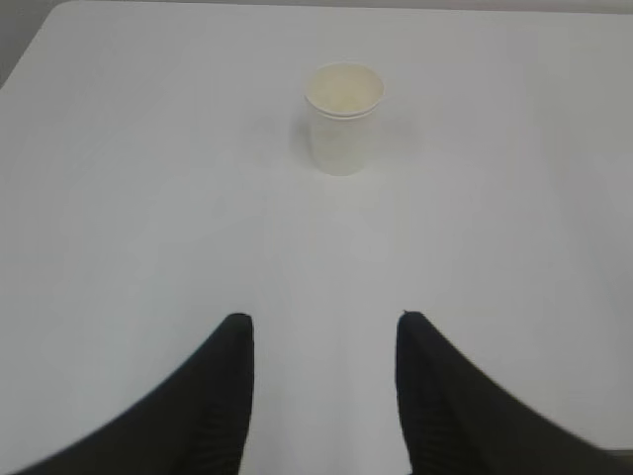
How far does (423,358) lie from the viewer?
0.318 ft

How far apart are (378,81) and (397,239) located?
141 mm

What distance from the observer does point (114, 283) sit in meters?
0.40

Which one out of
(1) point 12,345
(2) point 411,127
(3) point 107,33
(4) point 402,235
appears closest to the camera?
(1) point 12,345

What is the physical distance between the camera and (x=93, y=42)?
60.0 cm

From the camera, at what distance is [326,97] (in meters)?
0.45

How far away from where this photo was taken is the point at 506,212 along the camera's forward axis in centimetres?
44.8

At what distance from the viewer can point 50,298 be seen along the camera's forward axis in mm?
387

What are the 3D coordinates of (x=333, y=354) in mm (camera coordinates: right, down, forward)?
(13, 99, 362)

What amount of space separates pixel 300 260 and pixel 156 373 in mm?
140

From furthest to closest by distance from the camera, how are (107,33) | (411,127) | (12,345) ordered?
(107,33) > (411,127) > (12,345)

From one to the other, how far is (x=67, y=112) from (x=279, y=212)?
26.6 centimetres

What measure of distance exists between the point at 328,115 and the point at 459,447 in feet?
1.17

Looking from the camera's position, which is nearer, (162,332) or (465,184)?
(162,332)

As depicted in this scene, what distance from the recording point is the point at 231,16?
0.64 m

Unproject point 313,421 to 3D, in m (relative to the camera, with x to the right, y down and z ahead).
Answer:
(-0.003, 0.136, 0.334)

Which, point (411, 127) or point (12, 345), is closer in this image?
point (12, 345)

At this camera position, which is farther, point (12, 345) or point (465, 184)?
point (465, 184)

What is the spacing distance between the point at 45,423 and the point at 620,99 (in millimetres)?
627

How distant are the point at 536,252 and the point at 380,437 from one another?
0.687ft

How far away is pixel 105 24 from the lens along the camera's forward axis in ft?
2.05

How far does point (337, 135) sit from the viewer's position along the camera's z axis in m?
0.43

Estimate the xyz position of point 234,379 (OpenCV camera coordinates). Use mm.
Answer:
(-17, 33, 101)
